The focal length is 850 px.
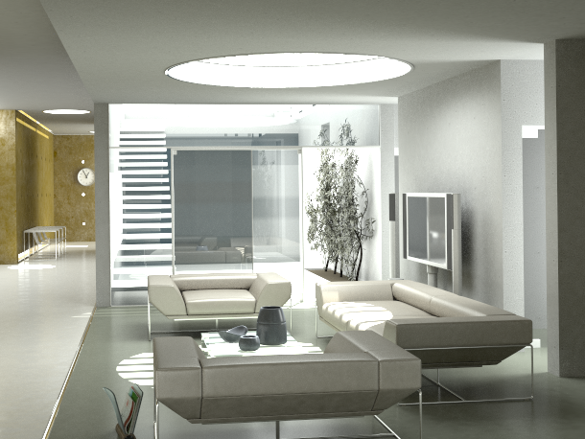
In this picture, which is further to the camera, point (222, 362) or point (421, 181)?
point (421, 181)

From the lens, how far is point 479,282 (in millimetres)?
8493

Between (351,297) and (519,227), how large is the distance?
1.74 metres

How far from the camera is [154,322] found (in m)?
9.85

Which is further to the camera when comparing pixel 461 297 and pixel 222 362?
pixel 461 297

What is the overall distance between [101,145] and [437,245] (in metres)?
4.76

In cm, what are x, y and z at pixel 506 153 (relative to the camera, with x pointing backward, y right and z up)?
(-792, 197, 61)

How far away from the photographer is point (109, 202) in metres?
11.2

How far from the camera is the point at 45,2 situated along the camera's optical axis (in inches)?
203

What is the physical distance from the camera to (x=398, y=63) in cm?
884

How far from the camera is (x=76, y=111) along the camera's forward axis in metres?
18.9

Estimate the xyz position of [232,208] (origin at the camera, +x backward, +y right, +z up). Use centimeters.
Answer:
(-1145, -81, 15)

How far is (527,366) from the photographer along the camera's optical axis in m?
7.36

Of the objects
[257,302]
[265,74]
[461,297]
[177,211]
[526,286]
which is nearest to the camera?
[461,297]

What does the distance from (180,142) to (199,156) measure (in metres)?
0.32

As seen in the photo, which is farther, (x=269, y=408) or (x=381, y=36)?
(x=381, y=36)

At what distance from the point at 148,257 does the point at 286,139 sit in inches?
96.7

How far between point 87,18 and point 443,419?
3.58m

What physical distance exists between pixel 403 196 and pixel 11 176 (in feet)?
34.8

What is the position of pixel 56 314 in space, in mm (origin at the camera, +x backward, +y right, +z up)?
(-10485, -2939, -1186)

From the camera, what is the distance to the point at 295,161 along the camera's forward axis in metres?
11.6

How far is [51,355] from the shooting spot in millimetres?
7906

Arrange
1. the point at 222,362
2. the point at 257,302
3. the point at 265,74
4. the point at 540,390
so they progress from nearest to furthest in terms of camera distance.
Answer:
the point at 222,362
the point at 540,390
the point at 257,302
the point at 265,74
